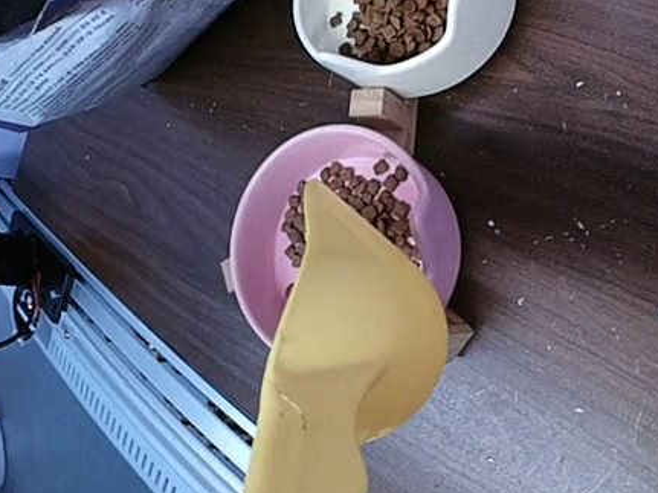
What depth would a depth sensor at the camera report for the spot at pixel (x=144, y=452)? approx. 0.411 m
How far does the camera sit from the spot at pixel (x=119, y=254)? approx. 0.458 m
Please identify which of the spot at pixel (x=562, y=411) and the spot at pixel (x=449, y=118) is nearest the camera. the spot at pixel (x=562, y=411)
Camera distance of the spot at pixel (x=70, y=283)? approx. 0.503 m
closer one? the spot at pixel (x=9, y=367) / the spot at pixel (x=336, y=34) the spot at pixel (x=336, y=34)
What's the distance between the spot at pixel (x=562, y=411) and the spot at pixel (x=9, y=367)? approx. 0.657 m
